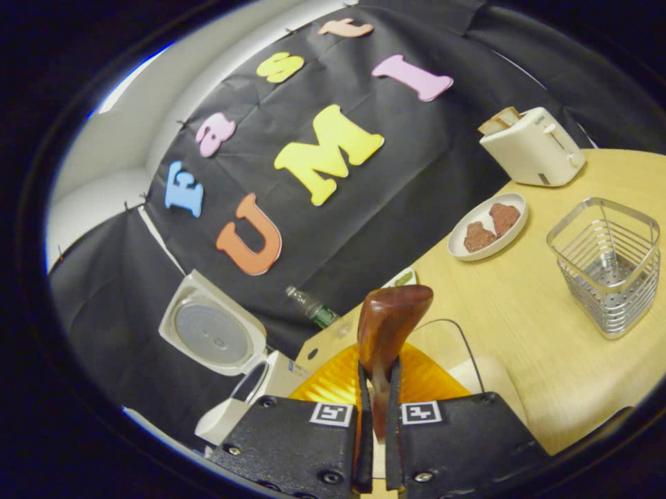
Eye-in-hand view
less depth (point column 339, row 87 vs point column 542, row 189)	Point column 542, row 189
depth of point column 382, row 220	0.781 metres
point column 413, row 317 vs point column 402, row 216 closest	Point column 413, row 317
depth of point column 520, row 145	0.271 metres
